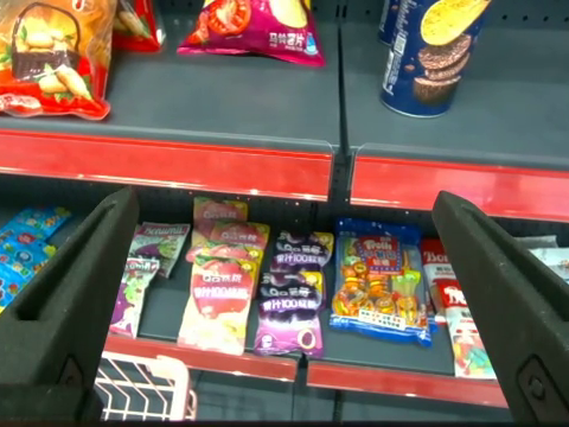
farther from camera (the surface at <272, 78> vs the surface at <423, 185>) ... surface at <272, 78>
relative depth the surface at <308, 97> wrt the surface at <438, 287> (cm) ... -30.4
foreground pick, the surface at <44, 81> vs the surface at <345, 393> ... surface at <44, 81>
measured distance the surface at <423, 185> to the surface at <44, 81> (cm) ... 35.1
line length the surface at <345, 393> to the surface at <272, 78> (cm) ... 55.3
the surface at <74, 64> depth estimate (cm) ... 34.9
